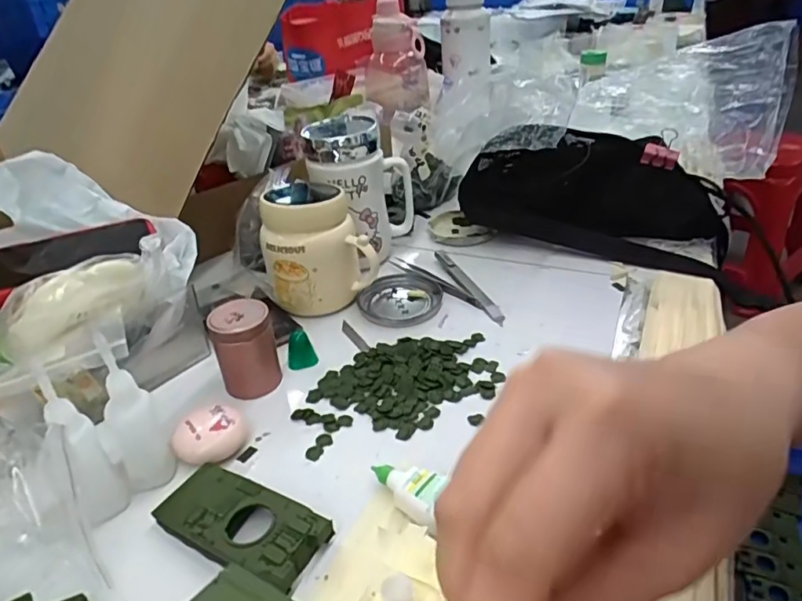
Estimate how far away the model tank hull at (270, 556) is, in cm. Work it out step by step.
Edges: (172, 492), (312, 557)
True span ≈ 9.0 cm
Span in pixels = sqrt((312 - 172)^2 + (557 - 492)^2) = 154 px
Focal length ≈ 560 px
Depth = focal length * true span / span in pixels = 560 * 9.0 / 154 = 32.7 cm
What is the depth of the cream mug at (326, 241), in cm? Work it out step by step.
Edges: (316, 183), (316, 317)
True span ≈ 12.5 cm
Span in pixels = 317 - 183 = 134 px
Depth = focal length * true span / span in pixels = 560 * 12.5 / 134 = 52.2 cm
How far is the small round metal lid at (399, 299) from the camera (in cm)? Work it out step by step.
Edges: (359, 308), (442, 291)
True span ≈ 8.1 cm
Span in pixels = sqrt((442 - 359)^2 + (308 - 291)^2) = 85 px
Depth = focal length * true span / span in pixels = 560 * 8.1 / 85 = 53.4 cm
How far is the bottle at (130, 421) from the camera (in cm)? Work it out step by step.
Edges: (96, 331), (156, 488)
True span ≈ 10.4 cm
Span in pixels = sqrt((156 - 96)^2 + (488 - 331)^2) = 168 px
Depth = focal length * true span / span in pixels = 560 * 10.4 / 168 = 34.7 cm
